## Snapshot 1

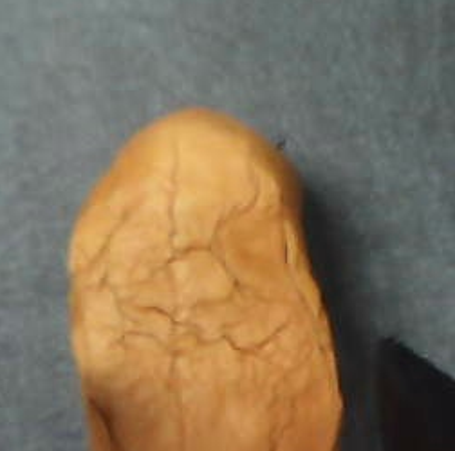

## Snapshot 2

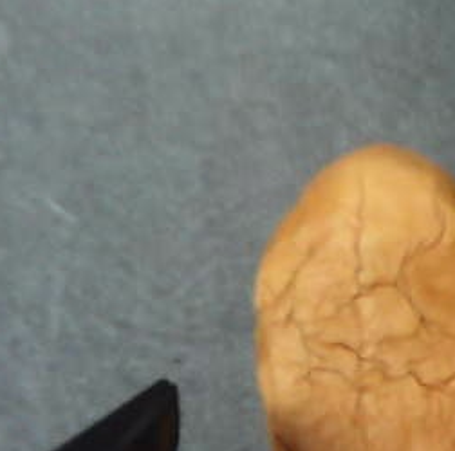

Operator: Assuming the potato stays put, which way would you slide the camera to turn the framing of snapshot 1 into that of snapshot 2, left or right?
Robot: left
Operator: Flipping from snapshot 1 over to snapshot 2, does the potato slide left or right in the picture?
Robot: right
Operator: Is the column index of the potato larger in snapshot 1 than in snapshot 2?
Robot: no
